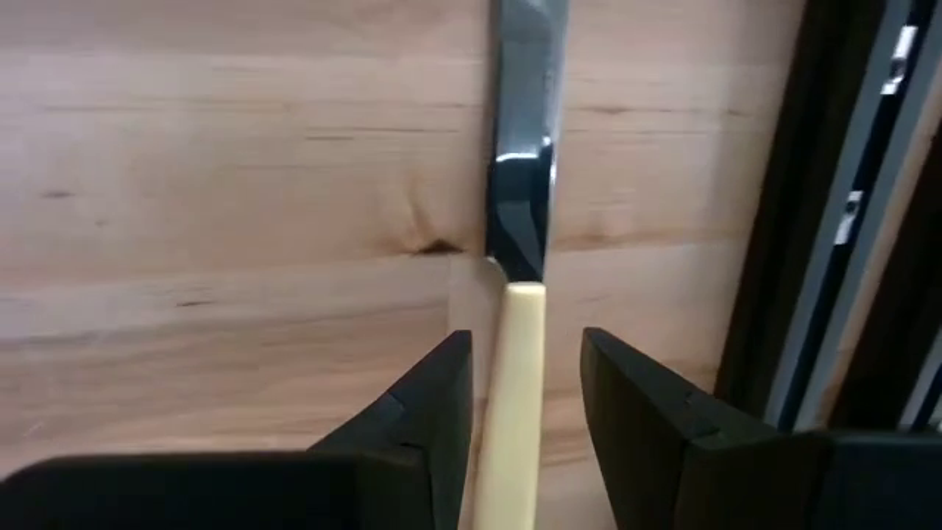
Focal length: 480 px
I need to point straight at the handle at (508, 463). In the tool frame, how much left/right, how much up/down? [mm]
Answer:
Go 3 millimetres left and 47 millimetres down.
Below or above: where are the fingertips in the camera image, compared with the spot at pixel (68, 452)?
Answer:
The fingertips appear above the spot at pixel (68, 452) in the camera image.
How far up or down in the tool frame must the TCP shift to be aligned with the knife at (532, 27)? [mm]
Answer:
It's 69 millimetres up in the gripper's frame.
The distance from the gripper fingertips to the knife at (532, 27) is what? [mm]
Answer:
Distance is 72 millimetres.
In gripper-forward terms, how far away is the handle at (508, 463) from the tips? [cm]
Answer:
That'd be 1.5 centimetres.
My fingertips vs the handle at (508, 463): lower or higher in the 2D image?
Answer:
In the 2D image, the fingertips appear higher than the handle at (508, 463).
